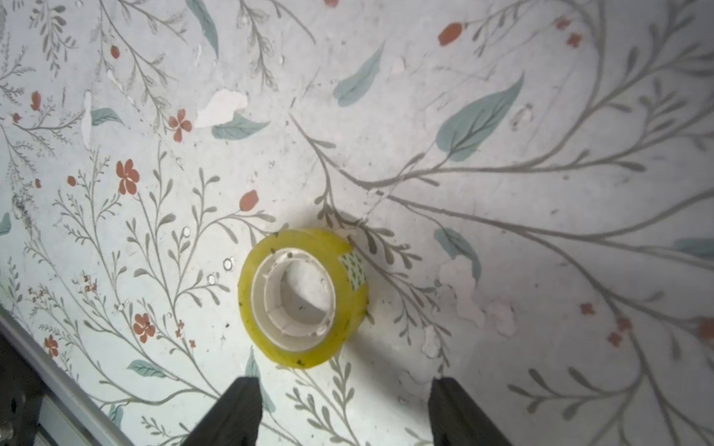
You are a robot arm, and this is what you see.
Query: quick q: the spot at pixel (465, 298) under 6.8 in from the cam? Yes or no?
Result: yes
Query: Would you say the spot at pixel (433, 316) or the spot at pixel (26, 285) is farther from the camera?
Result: spot at pixel (26, 285)
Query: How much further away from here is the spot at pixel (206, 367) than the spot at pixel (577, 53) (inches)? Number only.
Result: 2.1
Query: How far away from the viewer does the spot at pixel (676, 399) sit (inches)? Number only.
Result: 3.6
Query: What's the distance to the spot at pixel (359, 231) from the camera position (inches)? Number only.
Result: 4.8
